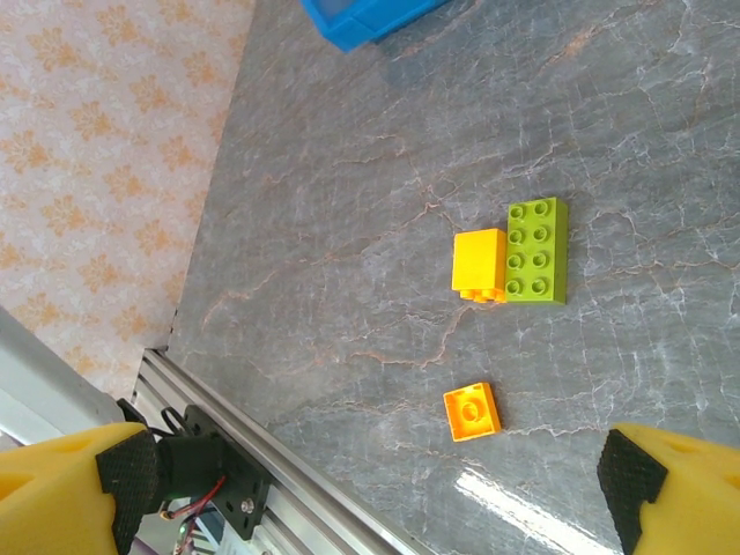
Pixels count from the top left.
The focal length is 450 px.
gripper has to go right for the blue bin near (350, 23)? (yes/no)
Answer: No
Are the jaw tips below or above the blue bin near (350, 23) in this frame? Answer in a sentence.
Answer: The jaw tips appear below the blue bin near (350, 23) in the frame.
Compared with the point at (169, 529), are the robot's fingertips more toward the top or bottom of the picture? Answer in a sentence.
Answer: The robot's fingertips are nearer the top of the picture than the point at (169, 529).
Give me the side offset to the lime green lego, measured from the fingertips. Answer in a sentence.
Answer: My estimate is 10.0 cm right.
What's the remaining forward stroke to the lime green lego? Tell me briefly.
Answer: Around 19.5 cm forward.
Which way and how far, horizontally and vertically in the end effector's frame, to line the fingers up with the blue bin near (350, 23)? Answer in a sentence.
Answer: It's 2.2 cm left and 9.9 cm up.
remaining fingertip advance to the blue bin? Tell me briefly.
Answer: Close to 40.3 cm.
